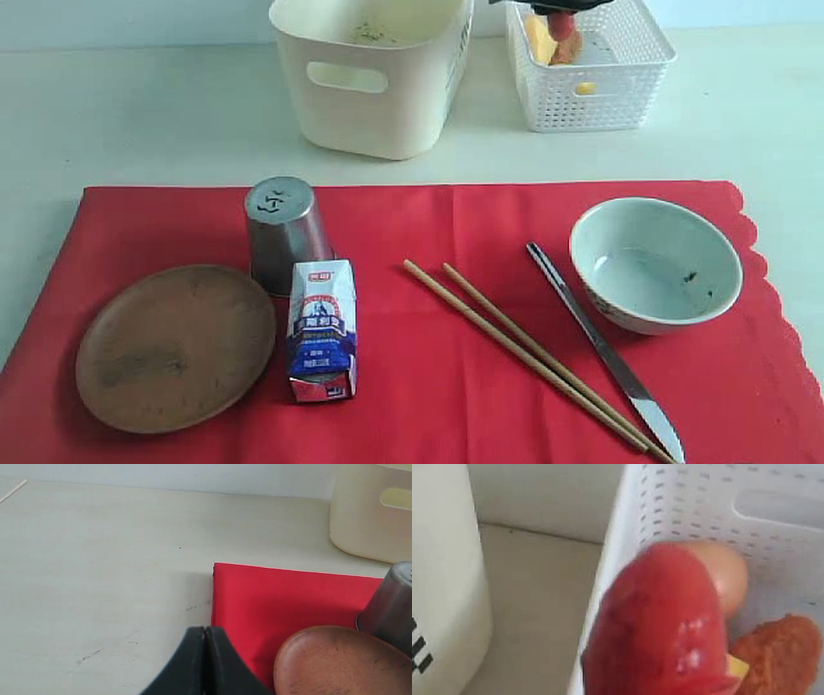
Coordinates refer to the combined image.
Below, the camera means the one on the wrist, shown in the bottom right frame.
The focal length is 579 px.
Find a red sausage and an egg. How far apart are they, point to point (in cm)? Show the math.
Red sausage: at (657, 688), depth ≈ 8.9 cm
Egg: at (723, 569), depth ≈ 25.7 cm
Gap across the image ≈ 4.1 cm
Depth gap = 25.7 - 8.9 = 16.8 cm
Distance = √(gap across the image² + depth gap²) = √(4.1² + 16.8²) = 17.3 cm
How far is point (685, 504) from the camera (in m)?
0.256
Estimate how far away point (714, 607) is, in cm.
9.7
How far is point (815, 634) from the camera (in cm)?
25.6
